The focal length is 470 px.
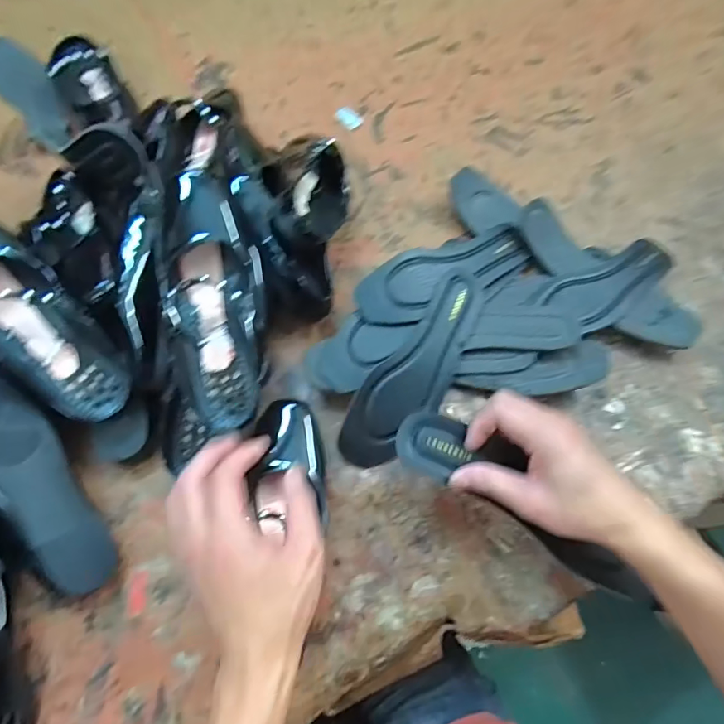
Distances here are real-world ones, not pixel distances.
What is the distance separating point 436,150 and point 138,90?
1.493 feet

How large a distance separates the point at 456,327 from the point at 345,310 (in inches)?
5.10

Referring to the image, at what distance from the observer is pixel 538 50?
757 mm

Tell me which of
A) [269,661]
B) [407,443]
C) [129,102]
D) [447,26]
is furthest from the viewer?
[447,26]

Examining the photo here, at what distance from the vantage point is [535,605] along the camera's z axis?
0.422 metres

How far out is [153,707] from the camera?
401 millimetres

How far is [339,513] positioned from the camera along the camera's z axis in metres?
0.472

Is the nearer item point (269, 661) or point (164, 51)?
point (269, 661)

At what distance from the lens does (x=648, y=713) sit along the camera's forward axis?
1.011 metres

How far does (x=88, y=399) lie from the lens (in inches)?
17.72

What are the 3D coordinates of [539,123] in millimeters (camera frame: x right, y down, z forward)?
(259, -346, 687)

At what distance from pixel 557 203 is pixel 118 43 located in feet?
2.340

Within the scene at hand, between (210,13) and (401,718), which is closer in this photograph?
(401,718)

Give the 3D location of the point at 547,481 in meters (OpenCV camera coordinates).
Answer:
(0.134, 0.086, 0.341)

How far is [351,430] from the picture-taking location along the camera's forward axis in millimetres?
468

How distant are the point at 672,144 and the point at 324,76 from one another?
0.518 m

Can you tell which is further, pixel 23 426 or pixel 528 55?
pixel 528 55

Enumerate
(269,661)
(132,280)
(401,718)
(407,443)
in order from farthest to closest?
1. (401,718)
2. (132,280)
3. (407,443)
4. (269,661)

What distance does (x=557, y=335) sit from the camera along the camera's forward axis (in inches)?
19.50

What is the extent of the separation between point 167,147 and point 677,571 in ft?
2.186

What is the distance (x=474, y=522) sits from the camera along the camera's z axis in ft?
1.488

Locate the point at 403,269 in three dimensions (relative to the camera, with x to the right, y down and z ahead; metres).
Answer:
(0.044, -0.099, 0.505)

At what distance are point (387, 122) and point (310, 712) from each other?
70.5cm
